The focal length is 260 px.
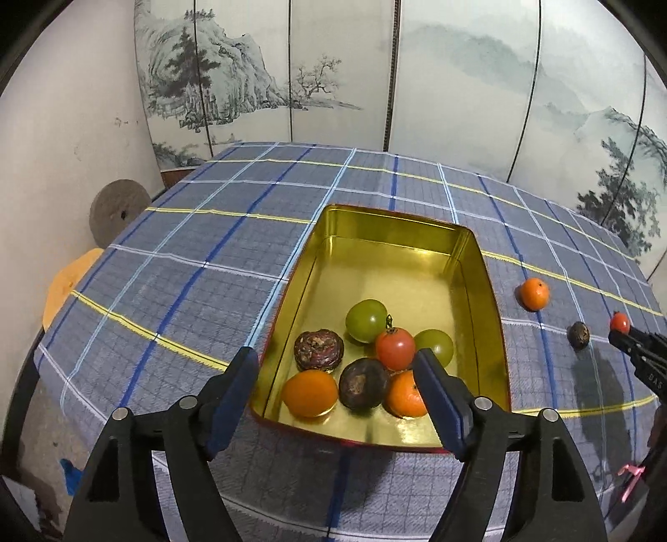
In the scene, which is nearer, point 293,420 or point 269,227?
point 293,420

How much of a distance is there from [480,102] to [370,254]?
0.796m

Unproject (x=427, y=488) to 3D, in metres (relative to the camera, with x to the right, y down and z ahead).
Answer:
(0.069, 0.154, 0.135)

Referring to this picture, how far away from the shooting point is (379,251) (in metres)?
0.304

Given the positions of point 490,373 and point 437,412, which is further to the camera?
point 490,373

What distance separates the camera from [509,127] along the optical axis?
62.6 centimetres

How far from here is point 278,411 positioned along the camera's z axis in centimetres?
17.8

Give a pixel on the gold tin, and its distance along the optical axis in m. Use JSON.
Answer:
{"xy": [487, 289], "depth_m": 0.211}

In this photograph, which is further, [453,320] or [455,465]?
[453,320]

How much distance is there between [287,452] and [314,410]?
44mm

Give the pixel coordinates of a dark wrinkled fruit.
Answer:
(580, 334)

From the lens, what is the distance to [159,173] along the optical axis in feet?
4.438

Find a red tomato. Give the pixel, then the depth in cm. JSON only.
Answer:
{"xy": [395, 348], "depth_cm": 17.9}

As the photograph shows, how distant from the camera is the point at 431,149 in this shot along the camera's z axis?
0.797m

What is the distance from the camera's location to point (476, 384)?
190 millimetres

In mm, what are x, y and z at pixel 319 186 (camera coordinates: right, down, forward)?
(-26, -164, 419)

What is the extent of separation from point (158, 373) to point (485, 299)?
1.042ft

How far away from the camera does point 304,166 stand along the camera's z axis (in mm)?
486

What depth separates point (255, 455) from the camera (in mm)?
153

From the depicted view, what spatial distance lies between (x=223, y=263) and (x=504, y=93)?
97.9cm
